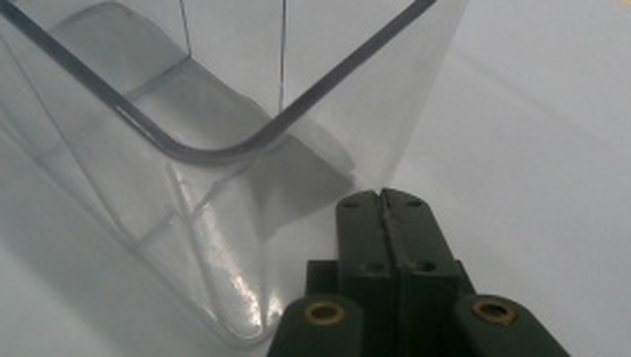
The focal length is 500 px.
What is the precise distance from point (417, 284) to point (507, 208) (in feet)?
0.299

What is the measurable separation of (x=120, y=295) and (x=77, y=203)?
3.1cm

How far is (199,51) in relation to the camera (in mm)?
180

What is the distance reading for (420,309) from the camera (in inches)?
2.95

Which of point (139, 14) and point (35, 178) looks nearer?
point (35, 178)

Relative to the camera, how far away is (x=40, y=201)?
14.3 centimetres

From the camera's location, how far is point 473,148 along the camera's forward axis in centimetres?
16.5

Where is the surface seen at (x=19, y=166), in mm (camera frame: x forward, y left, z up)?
(148, 86, 3)

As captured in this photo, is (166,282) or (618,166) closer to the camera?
(166,282)

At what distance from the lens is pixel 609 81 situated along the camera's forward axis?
7.39 inches

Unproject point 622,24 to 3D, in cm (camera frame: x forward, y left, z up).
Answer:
(20.6, -12.8, 6.4)

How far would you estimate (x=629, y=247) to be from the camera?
0.494 feet

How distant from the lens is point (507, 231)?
0.150m

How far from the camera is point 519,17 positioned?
20.3 centimetres

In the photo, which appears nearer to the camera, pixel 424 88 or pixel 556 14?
pixel 424 88

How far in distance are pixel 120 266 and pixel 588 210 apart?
14.2 centimetres

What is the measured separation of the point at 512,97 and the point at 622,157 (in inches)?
1.68

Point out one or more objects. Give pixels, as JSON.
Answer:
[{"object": "clear plastic divided organiser box", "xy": [226, 102]}]
